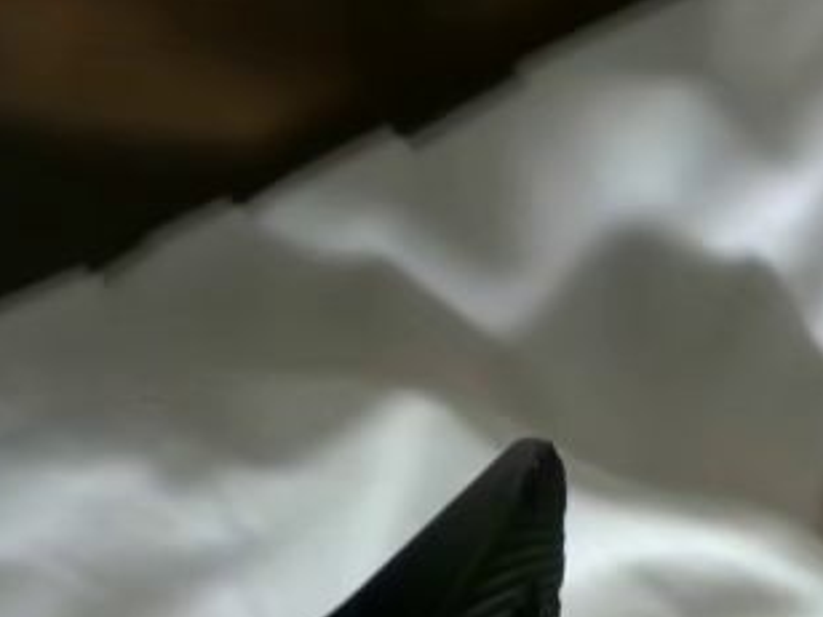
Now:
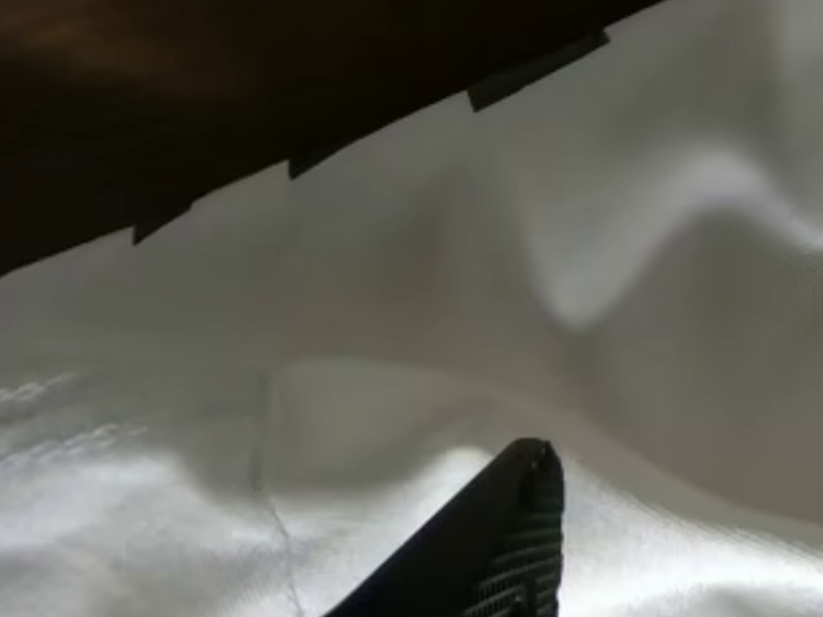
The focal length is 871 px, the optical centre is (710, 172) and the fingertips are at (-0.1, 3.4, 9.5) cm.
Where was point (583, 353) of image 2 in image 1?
[511, 362]
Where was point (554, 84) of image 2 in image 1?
[478, 123]
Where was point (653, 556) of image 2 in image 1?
[577, 541]
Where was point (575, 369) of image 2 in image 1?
[506, 369]
